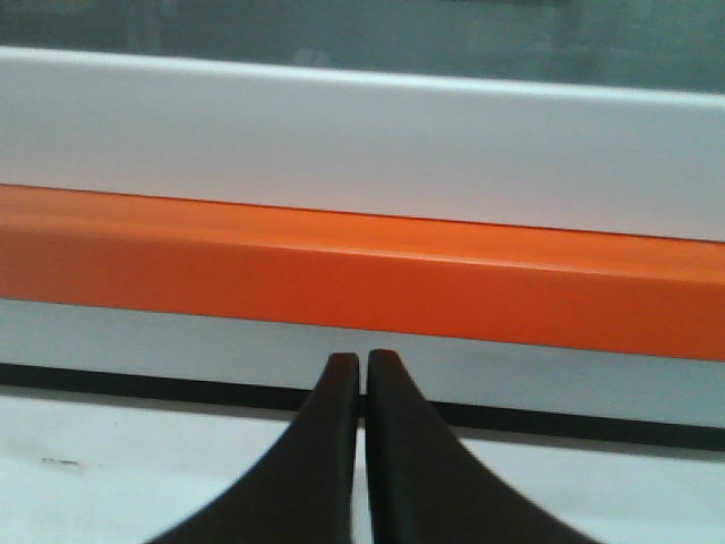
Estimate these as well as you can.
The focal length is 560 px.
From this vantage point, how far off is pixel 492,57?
About 15.6 cm.
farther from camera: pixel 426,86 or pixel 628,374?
Pixel 628,374.
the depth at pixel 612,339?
About 15.9 cm.
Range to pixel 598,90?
About 14.7 cm.
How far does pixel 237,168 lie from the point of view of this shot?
About 16.4 cm.
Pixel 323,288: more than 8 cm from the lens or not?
Yes.
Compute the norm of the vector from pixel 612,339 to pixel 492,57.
About 8.6 cm.
